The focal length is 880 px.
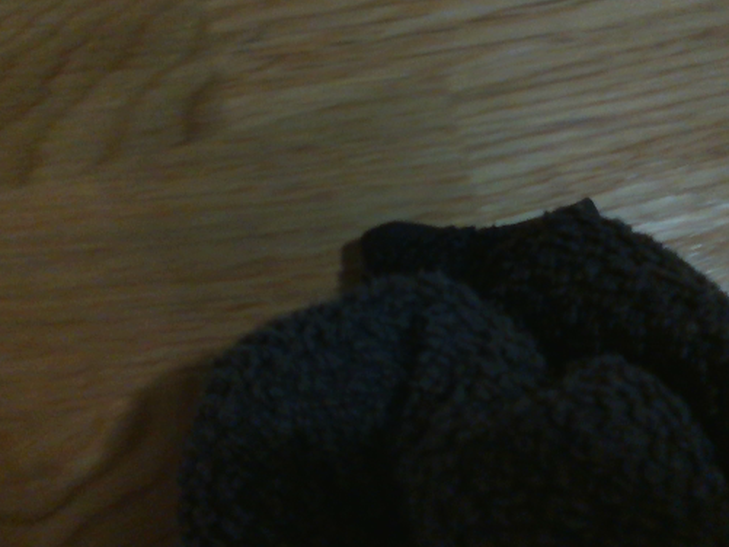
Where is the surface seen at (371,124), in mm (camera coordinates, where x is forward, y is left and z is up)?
(197, -2, 33)

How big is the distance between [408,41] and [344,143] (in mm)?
28

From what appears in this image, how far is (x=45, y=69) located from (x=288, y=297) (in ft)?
0.248

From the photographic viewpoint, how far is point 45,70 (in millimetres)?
198

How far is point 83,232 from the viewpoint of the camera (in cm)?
19.2

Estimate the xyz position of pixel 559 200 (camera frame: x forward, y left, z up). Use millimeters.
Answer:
(195, -43, 16)

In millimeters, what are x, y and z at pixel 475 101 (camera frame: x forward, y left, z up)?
(198, -25, 39)

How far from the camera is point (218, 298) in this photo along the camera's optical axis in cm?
19.0

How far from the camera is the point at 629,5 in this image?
203 mm

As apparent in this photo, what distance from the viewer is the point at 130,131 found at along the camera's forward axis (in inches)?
7.71

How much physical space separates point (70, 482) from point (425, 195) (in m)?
0.096

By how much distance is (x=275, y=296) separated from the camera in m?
0.190

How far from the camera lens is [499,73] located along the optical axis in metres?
0.200

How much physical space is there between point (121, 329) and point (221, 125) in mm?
50

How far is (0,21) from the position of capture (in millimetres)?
200

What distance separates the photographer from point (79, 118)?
0.644ft

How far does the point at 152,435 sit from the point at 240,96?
0.076m

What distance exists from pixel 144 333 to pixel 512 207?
0.277ft
